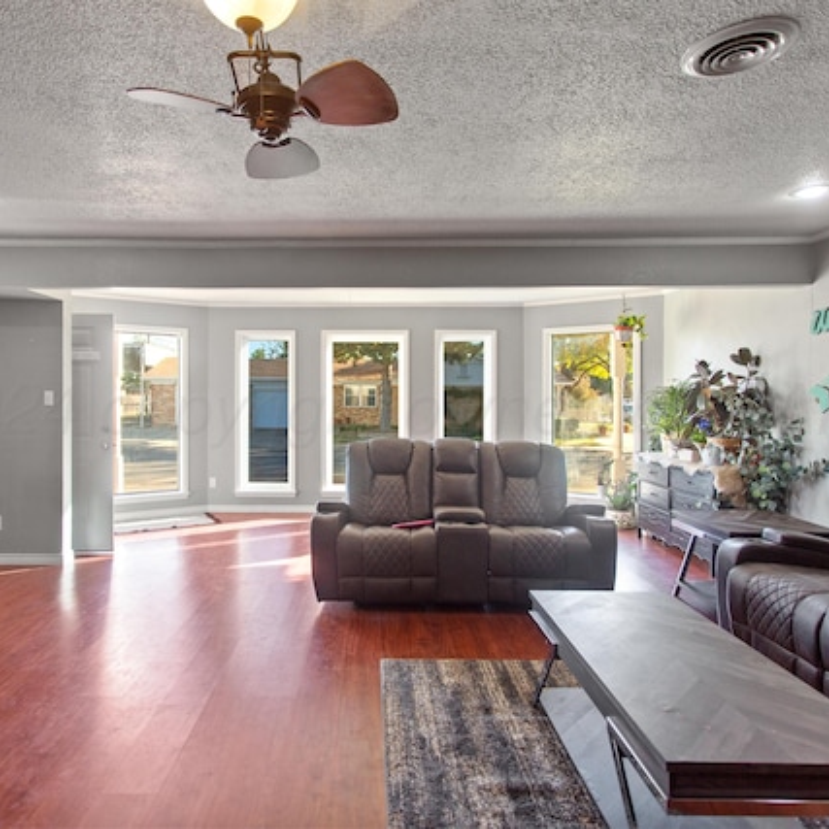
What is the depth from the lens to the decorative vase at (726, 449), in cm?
502.3
